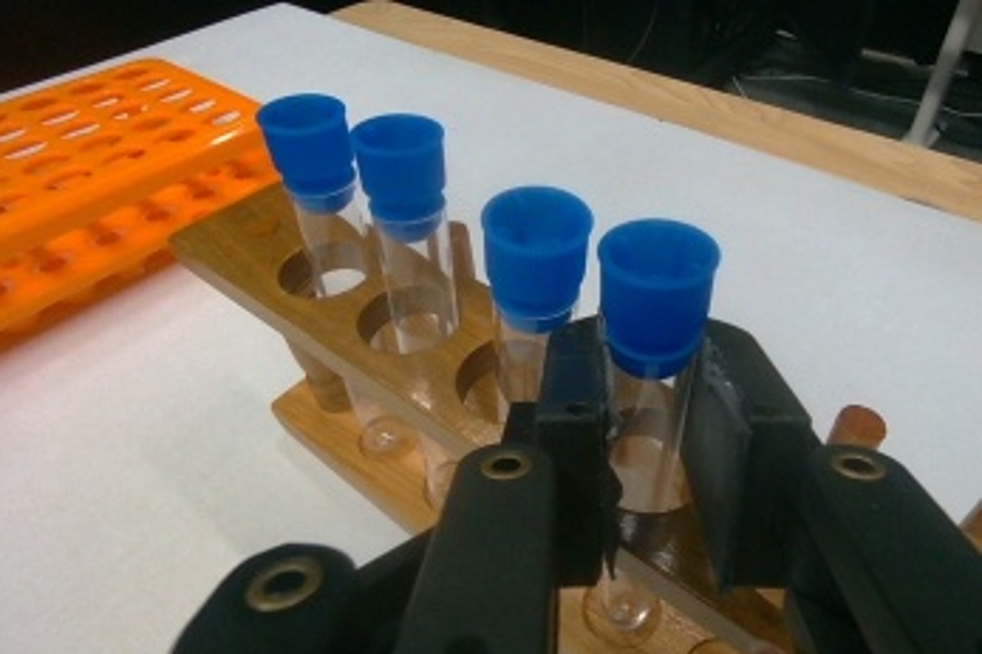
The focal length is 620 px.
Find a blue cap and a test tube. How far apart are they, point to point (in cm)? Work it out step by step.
Blue cap: at (657, 256), depth ≈ 7.4 cm
Test tube: at (400, 137), depth ≈ 11.1 cm
Difference in the image plane ≈ 5.0 cm
Depth difference = 11.1 - 7.4 = 3.7 cm
Total distance = √(difference in the image plane² + depth difference²) = √(5.0² + 3.7²) = 6.2 cm
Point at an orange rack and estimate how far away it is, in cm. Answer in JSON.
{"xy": [125, 148], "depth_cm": 26.9}
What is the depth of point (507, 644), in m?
0.046
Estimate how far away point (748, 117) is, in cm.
41.8
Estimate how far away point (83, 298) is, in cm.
26.7
